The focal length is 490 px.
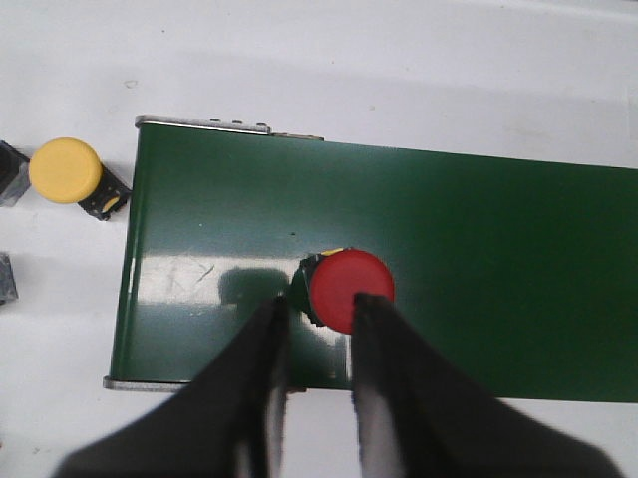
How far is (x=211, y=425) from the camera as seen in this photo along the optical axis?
65mm

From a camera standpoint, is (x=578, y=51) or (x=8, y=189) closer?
(x=8, y=189)

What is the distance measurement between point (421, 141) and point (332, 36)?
0.108 m

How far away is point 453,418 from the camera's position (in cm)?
6.7

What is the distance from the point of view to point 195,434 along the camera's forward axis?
0.063 m

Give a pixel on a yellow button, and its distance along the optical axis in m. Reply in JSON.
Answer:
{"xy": [66, 169], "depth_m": 0.276}

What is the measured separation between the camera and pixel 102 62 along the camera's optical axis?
0.362m

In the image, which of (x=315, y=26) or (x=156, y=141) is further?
(x=315, y=26)

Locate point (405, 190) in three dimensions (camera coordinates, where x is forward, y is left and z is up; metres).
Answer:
(0.303, -0.053, 0.016)

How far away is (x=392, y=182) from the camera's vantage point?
303 mm

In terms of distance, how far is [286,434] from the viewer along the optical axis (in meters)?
0.344

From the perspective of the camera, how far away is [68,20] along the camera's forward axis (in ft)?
1.191

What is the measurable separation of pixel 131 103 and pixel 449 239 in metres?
0.245

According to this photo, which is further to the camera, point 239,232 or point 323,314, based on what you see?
point 239,232

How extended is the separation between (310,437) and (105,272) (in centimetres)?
18.5

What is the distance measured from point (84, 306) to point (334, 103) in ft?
0.760

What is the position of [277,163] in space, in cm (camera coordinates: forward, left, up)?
(29.7, 2.6, 3.2)

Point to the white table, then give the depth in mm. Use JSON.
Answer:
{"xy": [398, 60], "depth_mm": 387}

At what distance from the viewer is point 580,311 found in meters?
0.305
